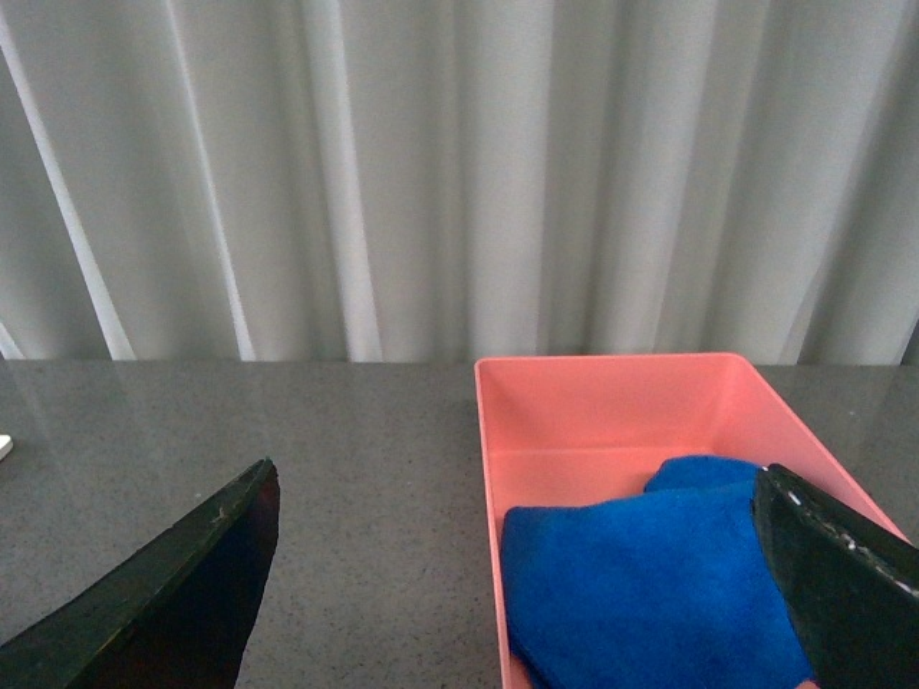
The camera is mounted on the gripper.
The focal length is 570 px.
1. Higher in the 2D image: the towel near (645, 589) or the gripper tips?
The gripper tips
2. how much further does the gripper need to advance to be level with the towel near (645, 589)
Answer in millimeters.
158 mm
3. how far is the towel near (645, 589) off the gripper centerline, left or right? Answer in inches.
Right: 4.2 in
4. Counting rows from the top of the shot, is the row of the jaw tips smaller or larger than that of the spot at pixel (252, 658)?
Smaller
